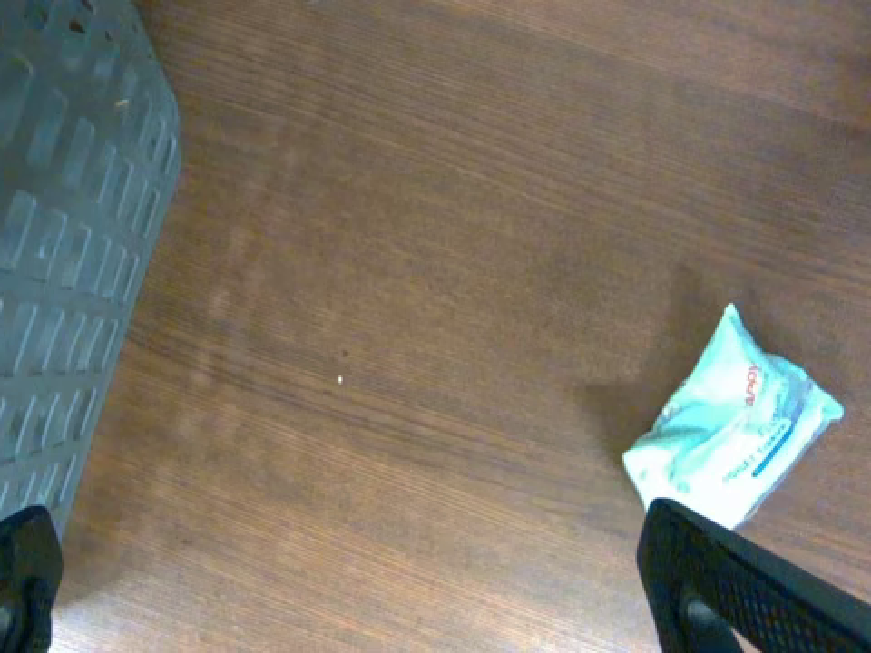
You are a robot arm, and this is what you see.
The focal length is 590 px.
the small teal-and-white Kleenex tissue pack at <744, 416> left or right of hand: right
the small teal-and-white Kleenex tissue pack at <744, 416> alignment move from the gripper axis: right 20.4 centimetres, down 10.3 centimetres
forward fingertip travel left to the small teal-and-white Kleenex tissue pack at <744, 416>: 18.3 centimetres
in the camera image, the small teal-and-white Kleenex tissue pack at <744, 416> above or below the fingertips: above
